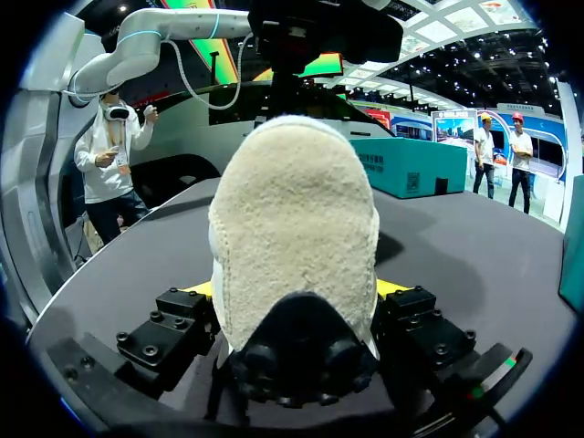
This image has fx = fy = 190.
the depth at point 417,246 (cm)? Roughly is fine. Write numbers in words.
Twenty centimetres

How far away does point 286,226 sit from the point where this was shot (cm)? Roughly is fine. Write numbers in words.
Six centimetres

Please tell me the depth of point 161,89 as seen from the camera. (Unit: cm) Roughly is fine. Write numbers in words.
Two hundred ninety-three centimetres

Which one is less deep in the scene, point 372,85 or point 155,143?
Point 155,143

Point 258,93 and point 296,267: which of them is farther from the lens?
Point 258,93

